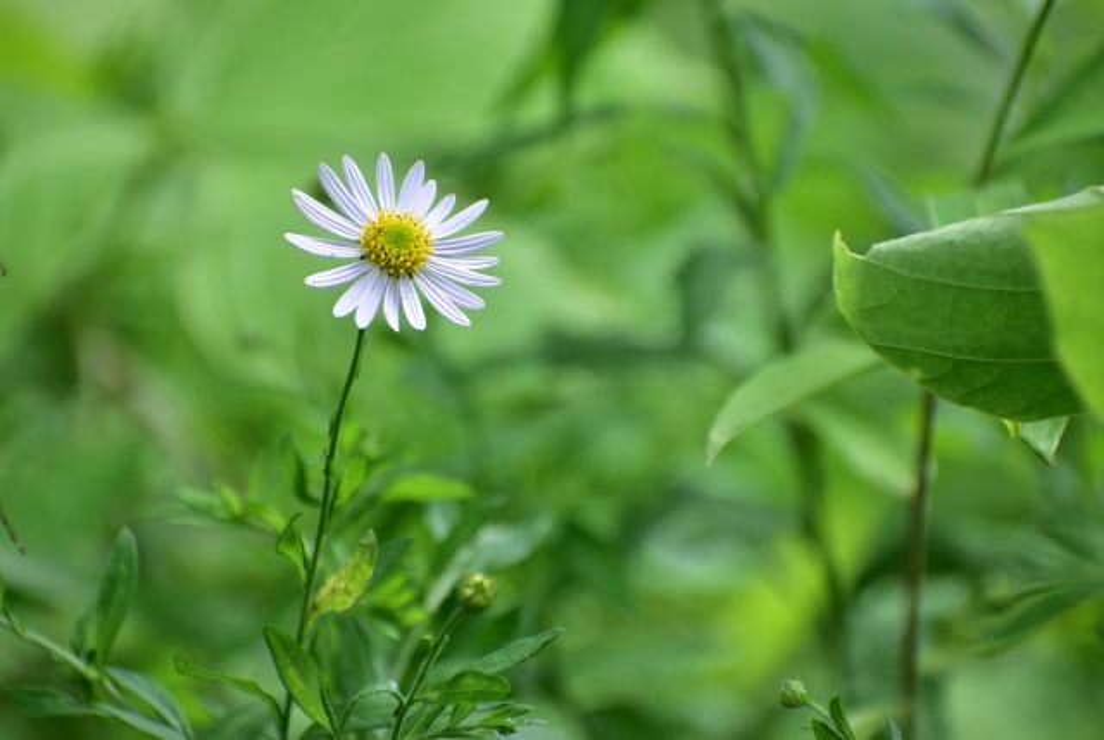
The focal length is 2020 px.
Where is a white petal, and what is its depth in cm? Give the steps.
Location: (323, 247)
Edges: (283, 237), (363, 252)
Apparent size = sqrt((363 - 283)**2 + (252 - 237)**2) = 81 px
Real size ~ 1.1 cm
Distance = focal length * real size / apparent size = 2020 * 1.1 / 81 = 27.4 cm
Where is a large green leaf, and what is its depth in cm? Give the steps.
Location: (963, 311)
Edges: (835, 238), (1080, 401)
Apparent size = sqrt((1080 - 835)**2 + (401 - 238)**2) = 294 px
Real size ~ 3.8 cm
Distance = focal length * real size / apparent size = 2020 * 3.8 / 294 = 26.1 cm
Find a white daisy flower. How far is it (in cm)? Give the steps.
Location: (395, 245)
Edges: (292, 194), (497, 283)
Apparent size = sqrt((497 - 292)**2 + (283 - 194)**2) = 223 px
Real size ~ 3.0 cm
Distance = focal length * real size / apparent size = 2020 * 3.0 / 223 = 27.2 cm
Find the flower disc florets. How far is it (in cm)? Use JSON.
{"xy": [397, 244], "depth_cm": 27.2}
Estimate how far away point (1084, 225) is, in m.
0.23
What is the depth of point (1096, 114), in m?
0.34
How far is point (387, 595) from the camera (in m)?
0.29
